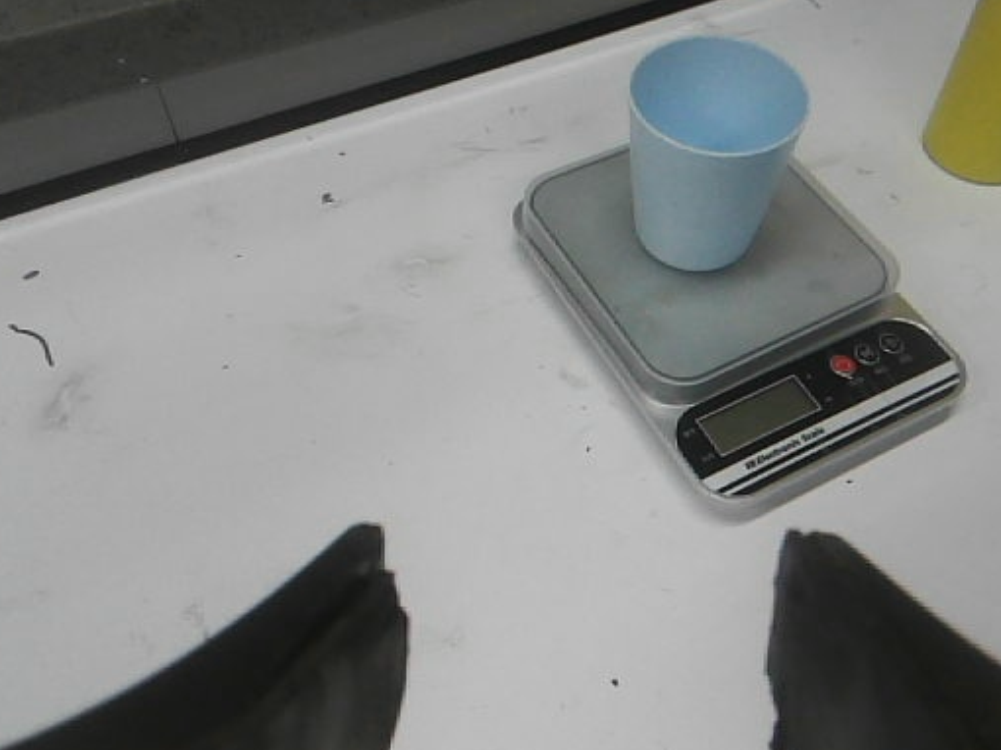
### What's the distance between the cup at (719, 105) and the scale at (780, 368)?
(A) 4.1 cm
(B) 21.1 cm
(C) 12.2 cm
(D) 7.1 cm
C

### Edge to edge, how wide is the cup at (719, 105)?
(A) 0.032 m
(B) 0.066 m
B

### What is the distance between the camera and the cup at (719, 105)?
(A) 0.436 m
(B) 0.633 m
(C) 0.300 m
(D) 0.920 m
A

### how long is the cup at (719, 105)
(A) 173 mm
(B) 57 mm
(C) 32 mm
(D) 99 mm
D

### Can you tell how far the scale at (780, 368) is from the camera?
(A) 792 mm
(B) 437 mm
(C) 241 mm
B

